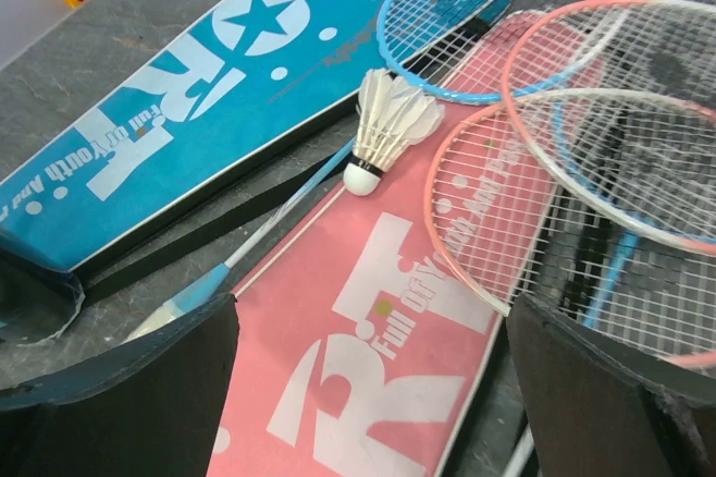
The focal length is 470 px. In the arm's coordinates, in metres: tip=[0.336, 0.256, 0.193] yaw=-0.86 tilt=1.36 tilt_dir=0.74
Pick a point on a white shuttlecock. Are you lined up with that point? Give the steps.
White shuttlecock: pixel (400, 112)
Where the gripper would land if lowered straight down: (412, 394)
Offset right in the picture ≈ 0.003 m
Offset up in the picture ≈ 0.180 m
Picture right, in the arm's axes = (cos(yaw), sin(yaw)) = (cos(-0.86), sin(-0.86)) = (0.652, -0.758)
Picture up, in the arm's axes = (-sin(yaw), cos(yaw)) = (0.758, 0.652)
Move = offset right · picture right + offset up · picture up = 0.003 · (0.652, -0.758) + 0.180 · (0.758, 0.652) = (0.138, 0.115) m
Target = tip + move = (0.336, 0.256) + (0.138, 0.115) = (0.474, 0.371) m
Distance to move = √(0.138² + 0.115²) = 0.180 m
Lined up (within 0.02 m)? 0.180 ≥ 0.02, so no
